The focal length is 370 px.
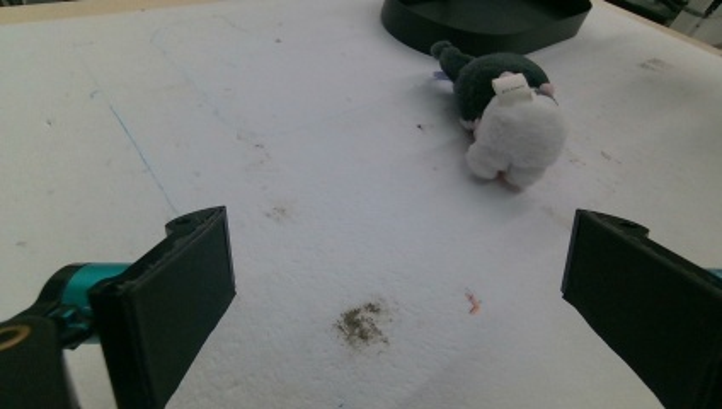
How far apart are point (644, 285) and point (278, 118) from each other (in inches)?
8.65

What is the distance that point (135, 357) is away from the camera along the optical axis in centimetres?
5.8

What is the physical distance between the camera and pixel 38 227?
0.164 meters

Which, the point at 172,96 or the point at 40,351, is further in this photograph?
the point at 172,96

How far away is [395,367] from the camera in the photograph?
148mm

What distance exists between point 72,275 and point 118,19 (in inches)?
12.79

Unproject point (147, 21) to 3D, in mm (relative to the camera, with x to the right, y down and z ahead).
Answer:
(-181, -155, 312)

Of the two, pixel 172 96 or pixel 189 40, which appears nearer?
pixel 172 96

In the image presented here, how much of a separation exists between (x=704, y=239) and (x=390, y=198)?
8.06 inches

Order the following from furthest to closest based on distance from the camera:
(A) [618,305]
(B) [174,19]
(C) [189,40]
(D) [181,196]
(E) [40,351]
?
(B) [174,19] > (C) [189,40] > (D) [181,196] > (A) [618,305] > (E) [40,351]

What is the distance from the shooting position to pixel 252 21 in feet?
1.116

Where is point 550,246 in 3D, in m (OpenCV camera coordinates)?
(0.108, 0.024, 0.207)

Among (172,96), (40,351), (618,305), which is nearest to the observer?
(40,351)

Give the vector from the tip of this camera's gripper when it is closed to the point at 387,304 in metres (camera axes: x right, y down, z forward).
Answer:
(0.002, 0.039, 0.054)

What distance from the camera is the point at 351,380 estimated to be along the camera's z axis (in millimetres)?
142

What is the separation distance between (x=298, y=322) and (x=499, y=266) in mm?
107

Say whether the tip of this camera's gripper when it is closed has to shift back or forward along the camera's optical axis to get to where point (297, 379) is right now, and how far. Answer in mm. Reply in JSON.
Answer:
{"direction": "forward", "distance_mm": 27}

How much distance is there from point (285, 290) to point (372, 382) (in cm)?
5.3

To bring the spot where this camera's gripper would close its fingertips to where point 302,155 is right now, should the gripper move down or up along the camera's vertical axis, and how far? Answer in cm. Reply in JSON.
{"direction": "up", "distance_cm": 3.6}

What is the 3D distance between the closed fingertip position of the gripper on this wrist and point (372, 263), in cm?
7.2

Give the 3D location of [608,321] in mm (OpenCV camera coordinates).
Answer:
(56, 26, 81)

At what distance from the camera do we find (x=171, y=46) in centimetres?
28.9

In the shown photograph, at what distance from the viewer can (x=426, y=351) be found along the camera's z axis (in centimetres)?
15.5

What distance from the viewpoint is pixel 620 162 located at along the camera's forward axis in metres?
0.278

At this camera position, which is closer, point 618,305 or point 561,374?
point 618,305

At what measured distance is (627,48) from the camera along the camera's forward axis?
475mm

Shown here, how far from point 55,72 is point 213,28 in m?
0.126
